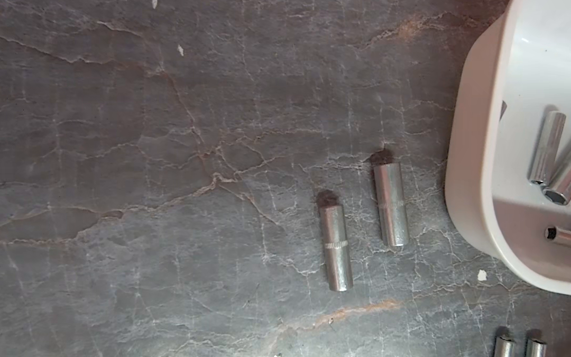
Operator: Depth estimate for the spot at pixel column 329, row 87, please. Measure in mm. Number only.
Robot: 224
Operator: Depth estimate for the spot at pixel column 384, row 339, please. Measure in mm. Number only.
Robot: 218
Operator: Depth estimate for the spot at pixel column 550, row 192, please. Measure in mm. Number only.
Robot: 221
Operator: Depth estimate for the spot at pixel column 562, row 79, please. Measure in mm. Number only.
Robot: 229
Operator: Depth estimate for the spot at pixel column 147, row 192, please. Measure in mm. Number only.
Robot: 218
Operator: Depth estimate for the spot at pixel column 86, row 18, please. Measure in mm. Number only.
Robot: 221
Operator: If I'm looking through this camera, how far away is the spot at pixel column 302, row 272? Measure in mm. Number only.
Robot: 219
